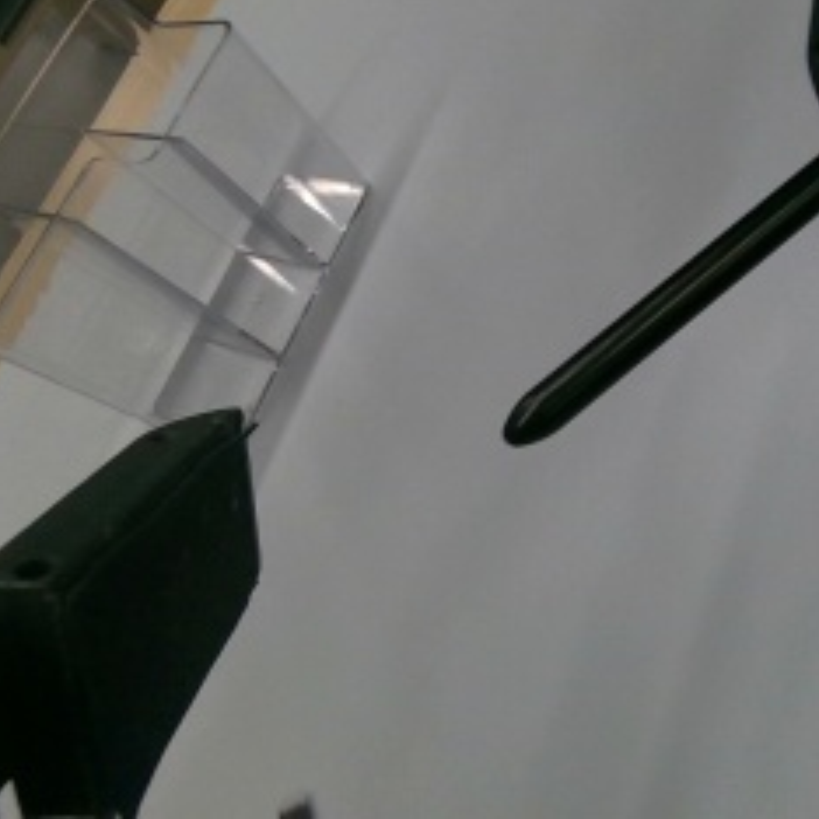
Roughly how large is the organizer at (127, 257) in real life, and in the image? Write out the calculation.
True size ≈ 12.4 cm
Edges: (65, 384), (235, 35)
Size in the image = √((235 - 65)² + (384 - 35)²) = 388 px
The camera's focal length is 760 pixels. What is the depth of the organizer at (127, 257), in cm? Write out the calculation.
Distance = focal length × true size / size in the image = 760 × 12.4 / 388 = 24.3 cm
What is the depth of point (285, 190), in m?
0.278
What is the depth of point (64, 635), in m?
0.060
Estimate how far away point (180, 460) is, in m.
0.081
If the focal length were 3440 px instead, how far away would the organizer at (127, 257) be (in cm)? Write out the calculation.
Distance = focal length × true size / size in the image = 3440 × 12.4 / 388 = 109.9 cm
